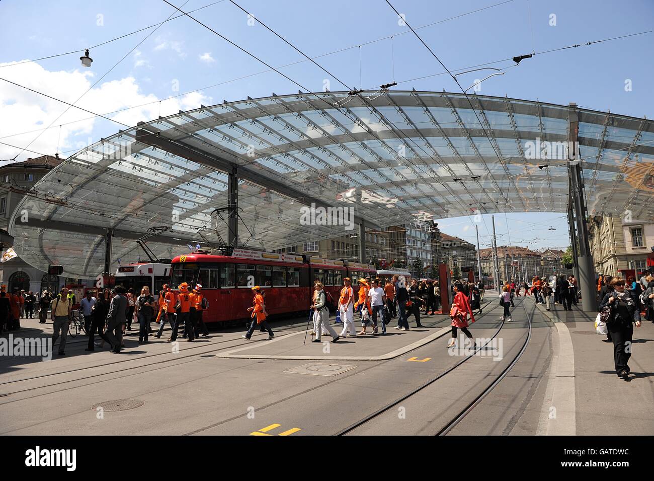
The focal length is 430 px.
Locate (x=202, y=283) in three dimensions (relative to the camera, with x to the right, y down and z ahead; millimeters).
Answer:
(-4964, 1732, 17109)

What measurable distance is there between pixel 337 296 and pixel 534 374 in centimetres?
1896

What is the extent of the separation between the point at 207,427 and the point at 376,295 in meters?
9.60

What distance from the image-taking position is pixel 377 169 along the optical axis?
29.8m

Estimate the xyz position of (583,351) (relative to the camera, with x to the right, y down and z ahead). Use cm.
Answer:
(587, 253, 977)

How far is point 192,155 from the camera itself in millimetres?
24969

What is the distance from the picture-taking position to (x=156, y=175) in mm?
28281

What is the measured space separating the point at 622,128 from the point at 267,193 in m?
22.9

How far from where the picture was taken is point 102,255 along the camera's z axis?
44.2 meters

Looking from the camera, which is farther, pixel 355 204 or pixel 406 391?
pixel 355 204

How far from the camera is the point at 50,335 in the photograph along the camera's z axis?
17203mm

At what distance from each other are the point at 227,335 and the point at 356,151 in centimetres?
1506

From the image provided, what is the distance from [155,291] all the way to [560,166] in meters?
26.3

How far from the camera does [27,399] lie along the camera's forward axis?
6.88 m

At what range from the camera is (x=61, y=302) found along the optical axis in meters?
11.8

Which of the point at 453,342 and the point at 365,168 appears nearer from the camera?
the point at 453,342

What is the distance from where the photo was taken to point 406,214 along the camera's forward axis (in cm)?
4416

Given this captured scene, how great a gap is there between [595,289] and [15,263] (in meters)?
54.1

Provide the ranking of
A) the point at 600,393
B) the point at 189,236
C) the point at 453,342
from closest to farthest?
the point at 600,393
the point at 453,342
the point at 189,236

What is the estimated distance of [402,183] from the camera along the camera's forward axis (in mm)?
33312

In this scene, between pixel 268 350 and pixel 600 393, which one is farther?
pixel 268 350

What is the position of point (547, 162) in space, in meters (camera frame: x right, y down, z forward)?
(13.85, -4.91, 26.89)

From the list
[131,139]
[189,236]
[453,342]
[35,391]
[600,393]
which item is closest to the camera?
[600,393]
